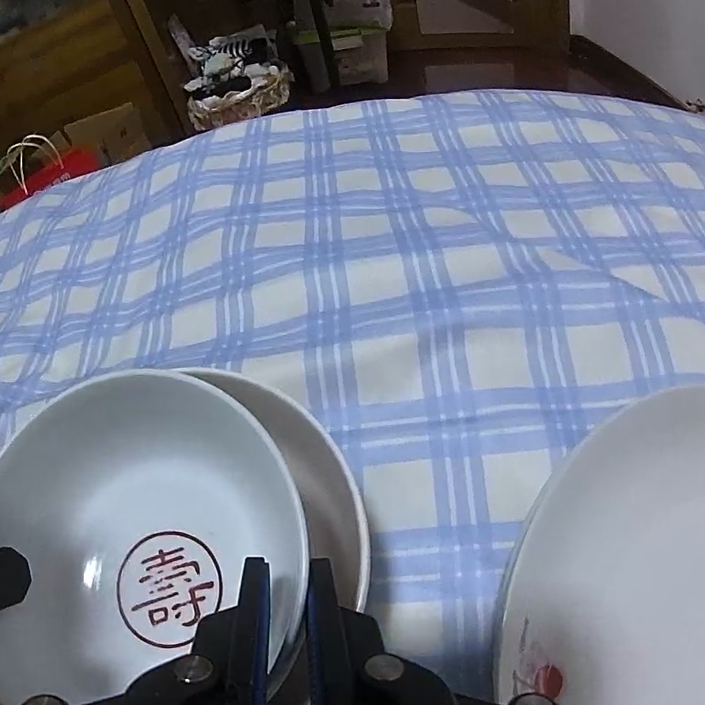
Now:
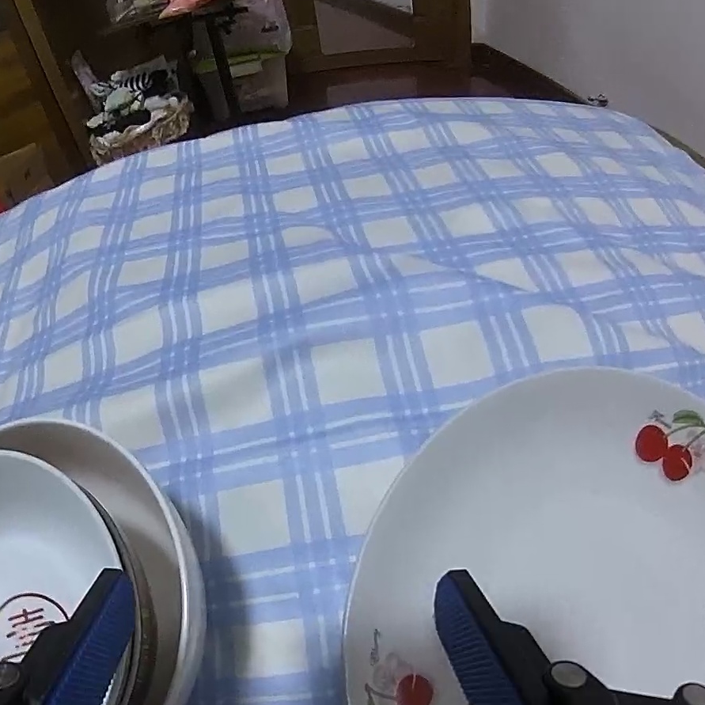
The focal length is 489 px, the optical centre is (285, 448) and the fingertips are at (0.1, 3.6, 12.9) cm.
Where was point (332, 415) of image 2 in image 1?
[482, 401]
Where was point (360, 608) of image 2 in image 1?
[516, 597]
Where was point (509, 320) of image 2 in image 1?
[648, 327]
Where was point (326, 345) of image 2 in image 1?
[478, 330]
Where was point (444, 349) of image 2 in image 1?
[586, 348]
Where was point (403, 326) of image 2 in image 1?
[552, 320]
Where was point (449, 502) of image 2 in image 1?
[599, 500]
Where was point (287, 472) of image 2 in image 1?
[437, 454]
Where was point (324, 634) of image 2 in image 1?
[462, 617]
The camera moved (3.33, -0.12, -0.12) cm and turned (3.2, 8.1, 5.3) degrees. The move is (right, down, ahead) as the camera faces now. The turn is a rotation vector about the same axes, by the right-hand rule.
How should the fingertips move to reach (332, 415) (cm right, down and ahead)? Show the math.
Same point in image 1: (482, 401)
Lens distortion: too large to triangulate
Depth ≈ 20.3 cm
Right of the camera = (x - centre x) · depth / focal length = (332 - 285) · 20.3 / 489 = 2.0 cm
Down from the camera = (y - centre y) · depth / focal length = (415 - 448) · 20.3 / 489 = -1.4 cm
From the fingertips = (right, down, depth) - fingertips = (2.0, -1.4, 20.3) - (0.1, 3.6, 12.9) = (1.9, -5.0, 7.4) cm
Between the fingers? no
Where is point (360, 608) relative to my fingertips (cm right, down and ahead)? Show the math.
Same point in image 1: (516, 597)
Lens distortion: too large to triangulate
Depth ≈ 13.9 cm
Right of the camera ≈ 2.2 cm
Down from the camera ≈ 4.8 cm
From the fingertips = (right, down, depth) - fingertips = (2.2, 4.8, 13.9) - (0.1, 3.6, 12.9) = (2.1, 1.2, 1.0) cm
Between the fingers? maybe
